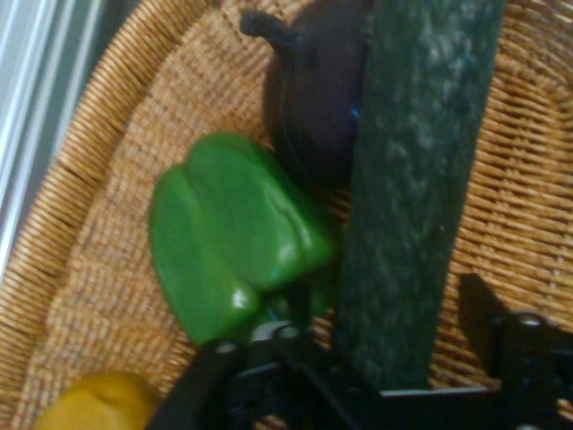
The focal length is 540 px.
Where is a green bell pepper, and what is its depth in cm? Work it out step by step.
Position in the image: (237, 235)
Opposite edges: (152, 259), (318, 206)
Span in pixels = √((318 - 152)² + (259 - 206)²) = 174 px
Real span ≈ 6.7 cm
Distance from the camera = focal length × real span / span in pixels = 540 × 6.7 / 174 = 20.8 cm
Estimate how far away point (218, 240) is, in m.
0.196
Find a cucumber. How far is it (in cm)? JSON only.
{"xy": [432, 49], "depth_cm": 15.0}
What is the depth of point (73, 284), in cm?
23.6
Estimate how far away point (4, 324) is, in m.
0.220
